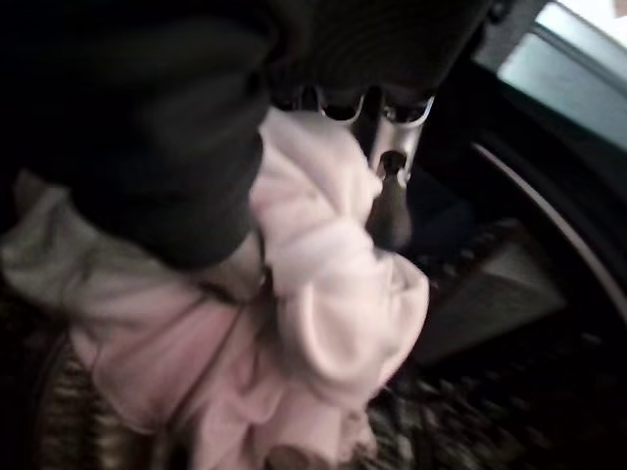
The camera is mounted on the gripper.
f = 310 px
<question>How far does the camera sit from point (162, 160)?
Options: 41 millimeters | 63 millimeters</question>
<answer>63 millimeters</answer>
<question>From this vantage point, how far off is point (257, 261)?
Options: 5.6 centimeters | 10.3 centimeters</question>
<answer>10.3 centimeters</answer>
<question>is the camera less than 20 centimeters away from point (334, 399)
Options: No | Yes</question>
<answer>Yes</answer>
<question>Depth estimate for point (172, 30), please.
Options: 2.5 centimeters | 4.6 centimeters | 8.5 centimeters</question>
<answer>4.6 centimeters</answer>
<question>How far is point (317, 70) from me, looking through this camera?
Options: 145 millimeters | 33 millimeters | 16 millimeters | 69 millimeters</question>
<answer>69 millimeters</answer>
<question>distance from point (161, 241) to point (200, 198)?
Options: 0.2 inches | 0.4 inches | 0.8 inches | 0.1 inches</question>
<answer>0.8 inches</answer>
